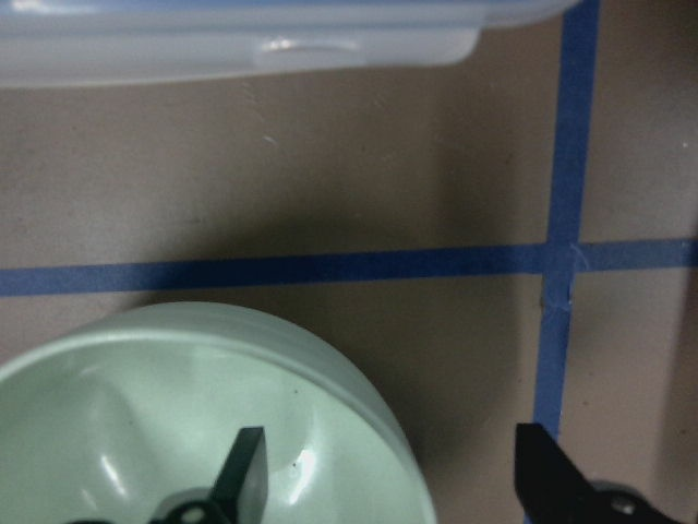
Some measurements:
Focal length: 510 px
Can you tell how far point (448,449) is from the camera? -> 191 millimeters.
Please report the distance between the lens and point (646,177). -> I'd say 153 millimeters.
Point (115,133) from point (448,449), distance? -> The distance is about 158 millimeters.
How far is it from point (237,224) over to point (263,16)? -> Straight line: 97 millimeters.
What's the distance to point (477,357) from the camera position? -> I'd estimate 176 millimeters.
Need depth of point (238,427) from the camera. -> The camera is 184 millimeters from point (238,427).
